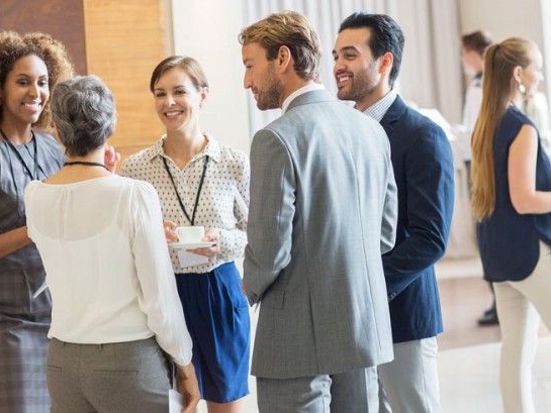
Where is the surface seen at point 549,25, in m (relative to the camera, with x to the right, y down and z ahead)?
(2.28, -1.51, 14.73)

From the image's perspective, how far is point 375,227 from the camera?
418cm

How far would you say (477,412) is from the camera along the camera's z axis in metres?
7.75

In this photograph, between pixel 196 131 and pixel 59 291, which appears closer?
pixel 59 291

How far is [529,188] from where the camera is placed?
6008mm

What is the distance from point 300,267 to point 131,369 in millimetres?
458

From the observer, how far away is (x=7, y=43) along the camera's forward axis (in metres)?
5.23

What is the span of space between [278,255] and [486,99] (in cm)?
256

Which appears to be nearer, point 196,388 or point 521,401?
point 196,388

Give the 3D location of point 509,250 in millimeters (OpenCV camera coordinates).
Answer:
(813, 155, 6143)

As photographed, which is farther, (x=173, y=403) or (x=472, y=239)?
(x=472, y=239)

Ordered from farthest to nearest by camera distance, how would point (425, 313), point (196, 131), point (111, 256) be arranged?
point (196, 131), point (425, 313), point (111, 256)

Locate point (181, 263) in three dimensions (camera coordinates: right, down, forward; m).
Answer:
(-0.28, 0.17, 5.28)

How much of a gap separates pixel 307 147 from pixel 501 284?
8.64 ft

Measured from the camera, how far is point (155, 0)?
771 cm

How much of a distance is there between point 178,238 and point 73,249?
42.3 inches

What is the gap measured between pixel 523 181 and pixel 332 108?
201 centimetres

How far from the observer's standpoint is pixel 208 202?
5.52 metres

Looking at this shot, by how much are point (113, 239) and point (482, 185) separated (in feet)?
8.37

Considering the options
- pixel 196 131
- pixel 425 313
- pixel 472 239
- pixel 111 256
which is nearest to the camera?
pixel 111 256

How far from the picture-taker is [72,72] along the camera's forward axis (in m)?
5.60

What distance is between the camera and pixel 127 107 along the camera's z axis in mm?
8077

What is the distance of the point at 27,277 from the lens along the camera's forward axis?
5031 mm
